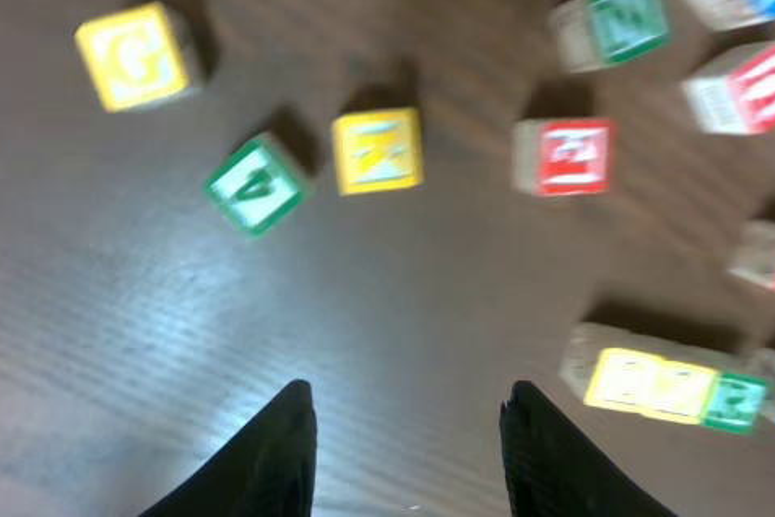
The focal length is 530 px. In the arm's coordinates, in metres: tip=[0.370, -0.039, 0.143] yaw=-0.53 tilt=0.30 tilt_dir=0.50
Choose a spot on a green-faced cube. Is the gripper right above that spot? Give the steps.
Green-faced cube: at (259, 186)
Where the gripper would land: (350, 232)
Gap right in the picture ≈ -0.037 m
Gap up in the picture ≈ 0.026 m
Picture right, in the arm's axes = (cos(yaw), sin(yaw)) = (cos(-0.53), sin(-0.53)) = (0.863, -0.506)
Picture up, in the arm's axes = (-sin(yaw), cos(yaw)) = (0.506, 0.863)
Move = gap right × picture right + gap up × picture up = -0.037 × (0.863, -0.506) + 0.026 × (0.506, 0.863) = (-0.019, 0.041) m
Target = tip + move = (0.370, -0.039) + (-0.019, 0.041) = (0.351, 0.002) m
Distance to move = √((-0.019)² + 0.041²) = 0.045 m
Lined up (within 0.02 m)? 0.045 ≥ 0.02, so no
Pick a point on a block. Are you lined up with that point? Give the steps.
Block: at (135, 43)
Where the gripper would land: (350, 232)
Gap right in the picture ≈ -0.078 m
Gap up in the picture ≈ 0.077 m
Picture right, in the arm's axes = (cos(yaw), sin(yaw)) = (cos(-0.53), sin(-0.53)) = (0.863, -0.506)
Picture up, in the arm's axes = (-sin(yaw), cos(yaw)) = (0.506, 0.863)
Move = gap right × picture right + gap up × picture up = -0.078 × (0.863, -0.506) + 0.077 × (0.506, 0.863) = (-0.028, 0.106) m
Target = tip + move = (0.370, -0.039) + (-0.028, 0.106) = (0.342, 0.067) m
Distance to move = √((-0.028)² + 0.106²) = 0.110 m
Lined up (within 0.02 m)? 0.110 ≥ 0.02, so no
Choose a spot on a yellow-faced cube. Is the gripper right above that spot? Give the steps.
Yellow-faced cube: at (374, 135)
Where the gripper would land: (350, 232)
Gap right in the picture ≈ 0.008 m
Gap up in the picture ≈ 0.045 m
Picture right, in the arm's axes = (cos(yaw), sin(yaw)) = (cos(-0.53), sin(-0.53)) = (0.863, -0.506)
Picture up, in the arm's axes = (-sin(yaw), cos(yaw)) = (0.506, 0.863)
Move = gap right × picture right + gap up × picture up = 0.008 × (0.863, -0.506) + 0.045 × (0.506, 0.863) = (0.030, 0.035) m
Target = tip + move = (0.370, -0.039) + (0.030, 0.035) = (0.400, -0.004) m
Distance to move = √(0.030² + 0.035²) = 0.046 m
Lined up (within 0.02 m)? 0.046 ≥ 0.02, so no
